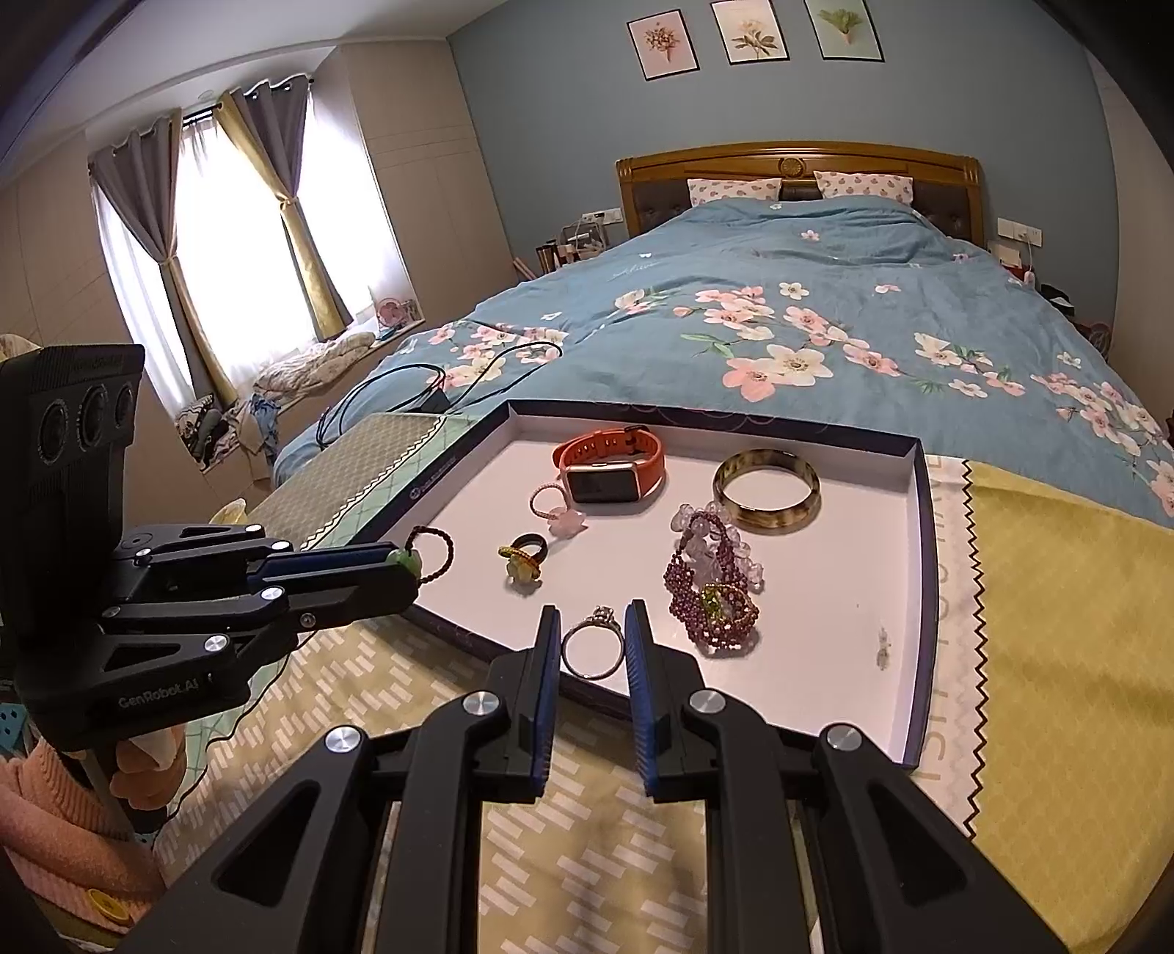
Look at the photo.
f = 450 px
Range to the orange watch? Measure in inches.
10.3

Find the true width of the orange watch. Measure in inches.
2.4

